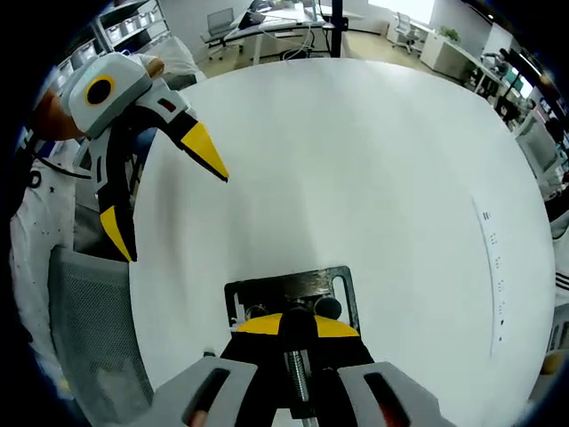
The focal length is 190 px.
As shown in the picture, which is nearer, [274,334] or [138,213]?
[274,334]

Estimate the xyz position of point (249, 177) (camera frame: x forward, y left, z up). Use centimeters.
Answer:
(24.2, 5.8, 6.2)

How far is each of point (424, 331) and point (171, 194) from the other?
0.406 metres

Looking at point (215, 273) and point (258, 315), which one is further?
point (215, 273)

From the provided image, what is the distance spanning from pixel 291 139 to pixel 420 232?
0.737 ft

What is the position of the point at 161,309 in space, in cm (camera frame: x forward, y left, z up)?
(19.3, 18.1, -11.8)

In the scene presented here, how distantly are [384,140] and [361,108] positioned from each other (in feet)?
0.281

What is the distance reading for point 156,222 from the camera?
233 mm

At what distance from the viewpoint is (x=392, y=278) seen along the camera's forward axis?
19.0cm

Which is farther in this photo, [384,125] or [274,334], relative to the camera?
[384,125]

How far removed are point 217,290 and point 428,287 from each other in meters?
0.259

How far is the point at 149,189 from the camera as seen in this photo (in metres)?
0.254

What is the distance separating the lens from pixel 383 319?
176 mm

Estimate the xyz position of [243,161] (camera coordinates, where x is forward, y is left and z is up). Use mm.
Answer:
(252, 71, 89)

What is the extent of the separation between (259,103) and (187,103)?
225 millimetres

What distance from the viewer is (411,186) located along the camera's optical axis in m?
0.224

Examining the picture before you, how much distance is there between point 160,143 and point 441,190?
516mm

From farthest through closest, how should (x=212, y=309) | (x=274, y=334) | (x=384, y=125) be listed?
1. (x=384, y=125)
2. (x=212, y=309)
3. (x=274, y=334)

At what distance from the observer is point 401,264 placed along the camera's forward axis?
0.636ft

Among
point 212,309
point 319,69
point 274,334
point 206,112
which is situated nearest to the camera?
point 274,334

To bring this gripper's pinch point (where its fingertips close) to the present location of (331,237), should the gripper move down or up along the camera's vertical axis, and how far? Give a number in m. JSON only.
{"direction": "up", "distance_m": 0.045}

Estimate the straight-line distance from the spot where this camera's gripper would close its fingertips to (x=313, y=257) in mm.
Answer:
85

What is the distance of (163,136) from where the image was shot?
0.971ft

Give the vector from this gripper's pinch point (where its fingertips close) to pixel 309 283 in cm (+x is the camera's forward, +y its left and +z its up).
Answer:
(2.9, -1.1, 1.1)

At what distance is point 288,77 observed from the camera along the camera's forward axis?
0.328m

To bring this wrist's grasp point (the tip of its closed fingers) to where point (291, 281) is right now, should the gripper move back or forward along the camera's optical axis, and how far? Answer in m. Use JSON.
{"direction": "forward", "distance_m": 0.031}

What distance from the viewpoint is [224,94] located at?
0.323 m
